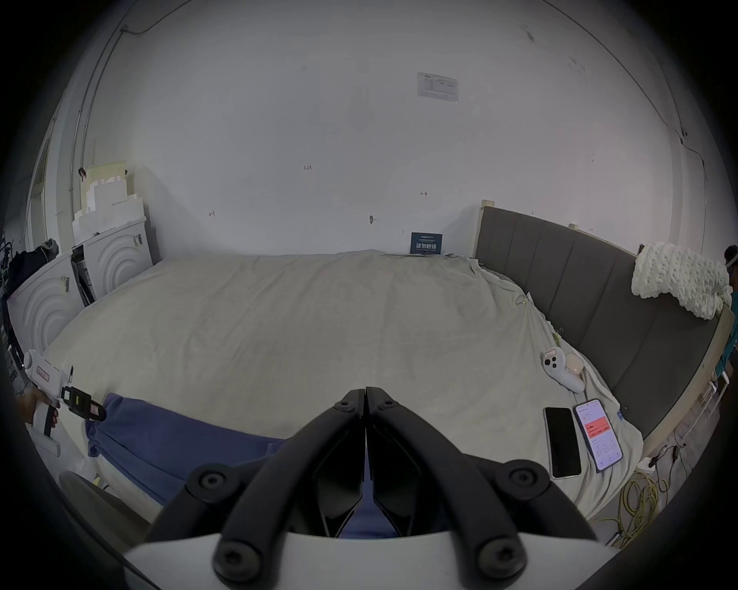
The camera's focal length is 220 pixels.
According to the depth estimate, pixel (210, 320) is 52.6 centimeters from the camera.
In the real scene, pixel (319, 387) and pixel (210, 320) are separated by 40.9 centimeters, point to point.
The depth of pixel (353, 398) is 9.5 centimeters.
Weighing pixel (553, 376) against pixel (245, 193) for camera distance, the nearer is pixel (553, 376).
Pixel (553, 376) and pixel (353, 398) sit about 51.3 centimeters from each other.
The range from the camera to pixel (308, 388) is 37.3 centimeters.
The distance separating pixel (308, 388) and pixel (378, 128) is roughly 116.2 centimeters.
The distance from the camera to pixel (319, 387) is 37.8 centimeters.
